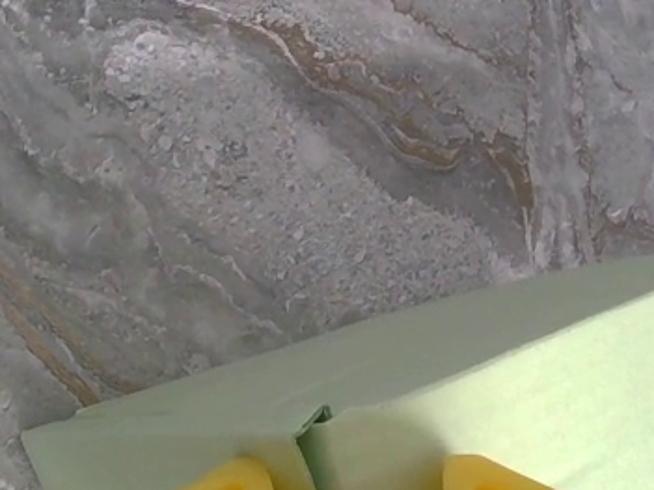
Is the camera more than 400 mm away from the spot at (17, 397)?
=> No
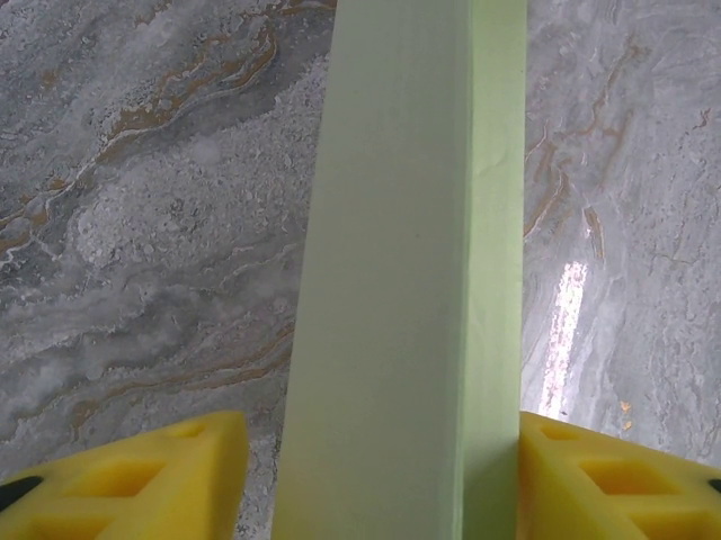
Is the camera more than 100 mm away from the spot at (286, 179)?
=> Yes
